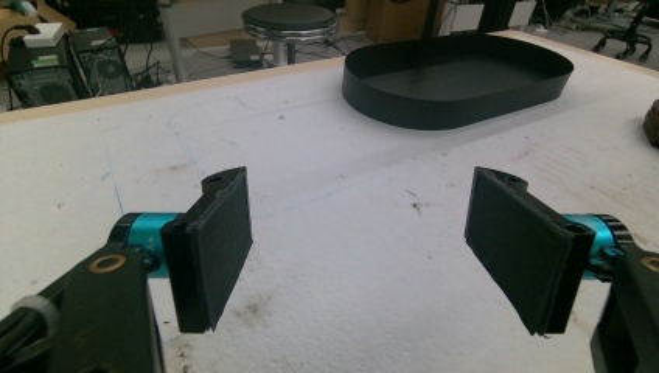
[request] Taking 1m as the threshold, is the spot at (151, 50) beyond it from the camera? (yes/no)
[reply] yes
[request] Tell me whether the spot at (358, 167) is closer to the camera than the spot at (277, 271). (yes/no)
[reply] no
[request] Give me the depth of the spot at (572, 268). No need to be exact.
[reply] Looks like 0.07m.
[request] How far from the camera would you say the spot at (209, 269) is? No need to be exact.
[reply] I'd say 0.08m.
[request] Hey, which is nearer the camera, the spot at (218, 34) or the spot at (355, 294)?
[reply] The spot at (355, 294), it seems.
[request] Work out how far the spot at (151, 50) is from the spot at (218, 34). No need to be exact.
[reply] Best guess: 0.44m.
